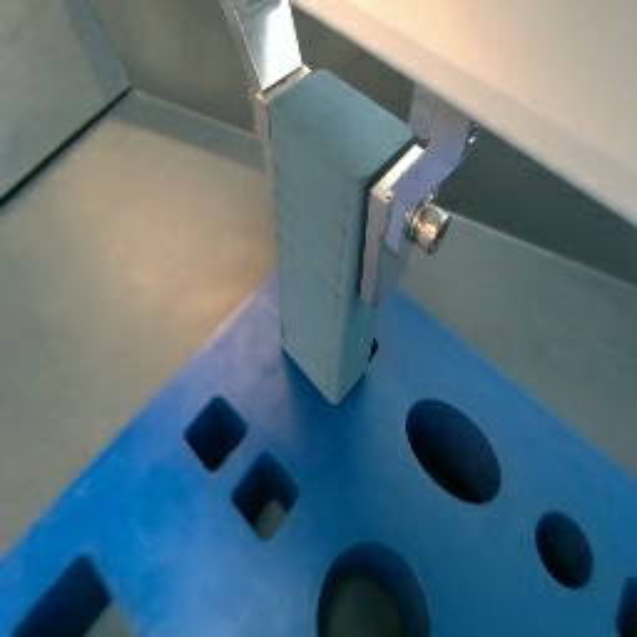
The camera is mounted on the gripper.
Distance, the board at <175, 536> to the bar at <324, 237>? 11.0 cm
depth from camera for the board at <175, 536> 15.8 cm
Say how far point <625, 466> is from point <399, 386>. 15.0 cm
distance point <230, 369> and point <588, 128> 16.4 cm
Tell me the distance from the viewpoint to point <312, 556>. 15.5 cm
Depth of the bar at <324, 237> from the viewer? 12.8 cm
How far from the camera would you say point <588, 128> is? 6.2 cm
